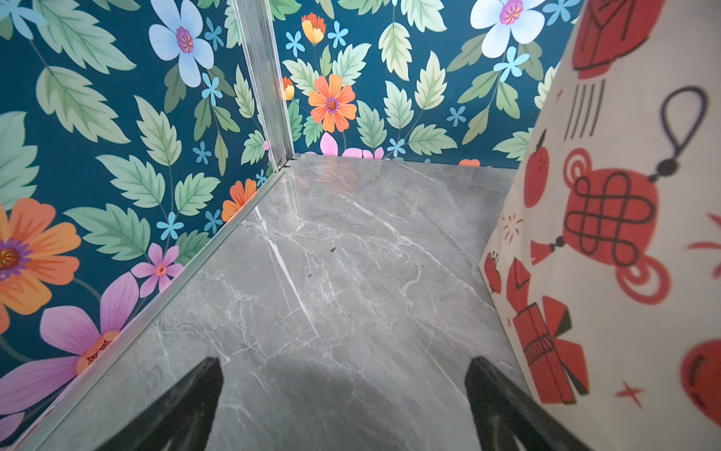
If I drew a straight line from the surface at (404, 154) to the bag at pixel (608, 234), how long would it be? 14.6 inches
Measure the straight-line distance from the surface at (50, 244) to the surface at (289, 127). 14.3 inches
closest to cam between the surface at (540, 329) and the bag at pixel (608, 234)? the bag at pixel (608, 234)
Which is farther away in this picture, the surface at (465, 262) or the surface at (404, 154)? the surface at (404, 154)
